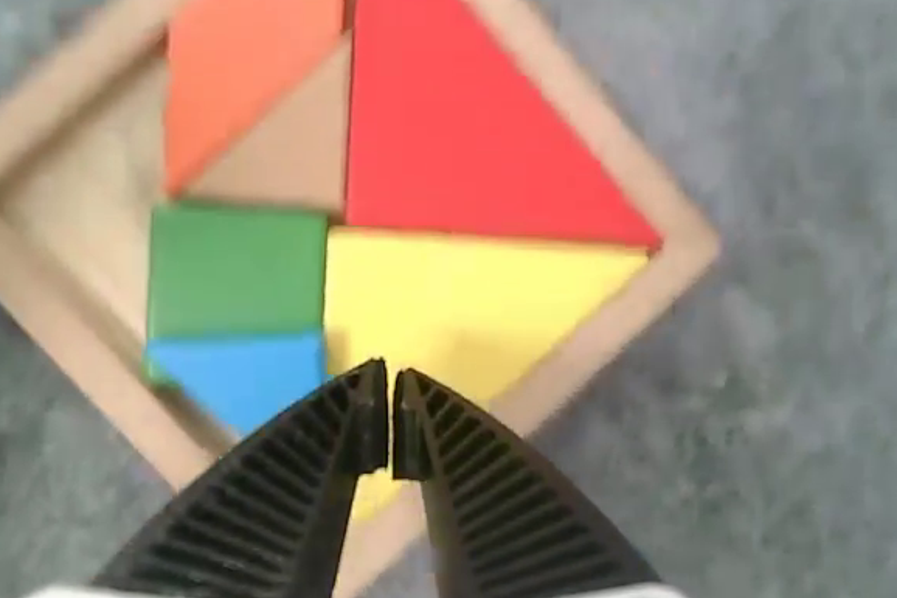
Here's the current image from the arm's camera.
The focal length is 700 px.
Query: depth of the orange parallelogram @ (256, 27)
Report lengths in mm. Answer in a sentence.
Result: I'd say 145 mm.
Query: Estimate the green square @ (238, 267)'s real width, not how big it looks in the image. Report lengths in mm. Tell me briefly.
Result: Approximately 35 mm.
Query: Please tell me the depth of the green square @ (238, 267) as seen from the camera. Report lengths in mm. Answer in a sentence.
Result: The green square @ (238, 267) sits about 147 mm away.
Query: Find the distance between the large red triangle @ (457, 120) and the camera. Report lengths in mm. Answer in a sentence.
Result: Its depth is about 148 mm.
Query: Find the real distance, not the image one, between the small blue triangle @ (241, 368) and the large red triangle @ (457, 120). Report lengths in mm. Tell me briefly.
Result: About 69 mm, straight-line.
